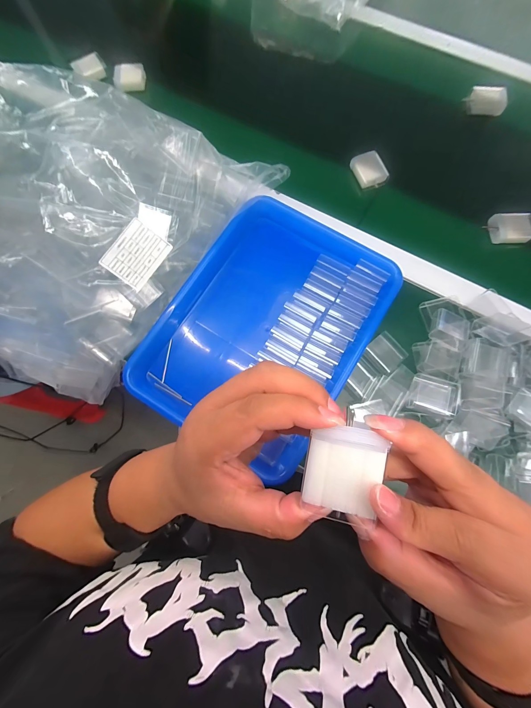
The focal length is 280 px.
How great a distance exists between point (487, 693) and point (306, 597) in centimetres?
13.6

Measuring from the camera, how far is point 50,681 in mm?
150

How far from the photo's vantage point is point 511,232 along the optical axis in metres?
0.39

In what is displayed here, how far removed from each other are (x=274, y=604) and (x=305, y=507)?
143mm

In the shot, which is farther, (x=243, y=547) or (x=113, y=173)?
(x=113, y=173)

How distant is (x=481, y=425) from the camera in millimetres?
336

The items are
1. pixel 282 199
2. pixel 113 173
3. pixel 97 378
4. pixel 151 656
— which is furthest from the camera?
pixel 282 199

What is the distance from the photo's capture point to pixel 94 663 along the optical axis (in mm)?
158

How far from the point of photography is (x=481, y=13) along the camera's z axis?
0.53m

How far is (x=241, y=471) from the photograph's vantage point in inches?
6.71

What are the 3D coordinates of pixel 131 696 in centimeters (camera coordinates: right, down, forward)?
(-7.2, 18.3, 14.7)

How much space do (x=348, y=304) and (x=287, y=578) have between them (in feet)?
0.97

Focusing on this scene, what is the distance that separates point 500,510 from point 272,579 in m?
0.20

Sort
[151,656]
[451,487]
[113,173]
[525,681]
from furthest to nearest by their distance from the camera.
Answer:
1. [113,173]
2. [525,681]
3. [151,656]
4. [451,487]

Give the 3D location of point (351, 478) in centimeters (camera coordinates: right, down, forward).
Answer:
(4.6, 6.6, 14.6)

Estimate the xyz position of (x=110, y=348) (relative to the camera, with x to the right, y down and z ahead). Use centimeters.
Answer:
(-20.2, -0.7, 35.9)

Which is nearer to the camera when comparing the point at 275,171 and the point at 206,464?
the point at 206,464

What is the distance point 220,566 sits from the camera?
23.7cm

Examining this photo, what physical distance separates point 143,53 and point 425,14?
92.7cm

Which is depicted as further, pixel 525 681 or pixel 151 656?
pixel 525 681

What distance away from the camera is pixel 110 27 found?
2.893 feet

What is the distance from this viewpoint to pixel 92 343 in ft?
1.17
